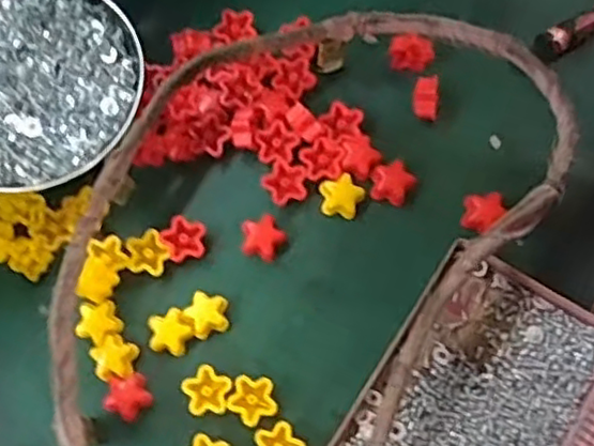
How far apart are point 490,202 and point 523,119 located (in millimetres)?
60

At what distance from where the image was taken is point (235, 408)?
1.284ft

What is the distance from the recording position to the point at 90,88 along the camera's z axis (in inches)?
15.82

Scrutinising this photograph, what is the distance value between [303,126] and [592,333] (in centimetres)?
20.0

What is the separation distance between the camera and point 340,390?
404mm

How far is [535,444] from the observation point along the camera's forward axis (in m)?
0.383

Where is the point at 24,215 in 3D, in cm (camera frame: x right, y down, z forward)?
(-16.3, -0.4, 41.7)

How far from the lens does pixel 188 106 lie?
1.378ft

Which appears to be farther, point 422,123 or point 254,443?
point 422,123

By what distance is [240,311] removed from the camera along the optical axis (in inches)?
16.36

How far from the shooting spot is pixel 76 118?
396mm

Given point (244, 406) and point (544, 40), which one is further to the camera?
point (544, 40)

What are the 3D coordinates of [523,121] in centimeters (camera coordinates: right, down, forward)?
(13.7, -6.1, 44.0)

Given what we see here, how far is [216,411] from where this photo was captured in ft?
1.279

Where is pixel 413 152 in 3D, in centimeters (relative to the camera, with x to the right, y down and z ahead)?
(7.0, -4.2, 43.4)

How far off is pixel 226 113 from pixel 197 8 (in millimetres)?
95

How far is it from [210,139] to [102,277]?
10.4 centimetres

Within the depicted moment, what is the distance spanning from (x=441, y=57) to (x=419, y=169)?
73 mm

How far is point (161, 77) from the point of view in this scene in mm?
434

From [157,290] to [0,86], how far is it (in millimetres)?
146

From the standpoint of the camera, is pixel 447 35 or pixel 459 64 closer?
pixel 447 35
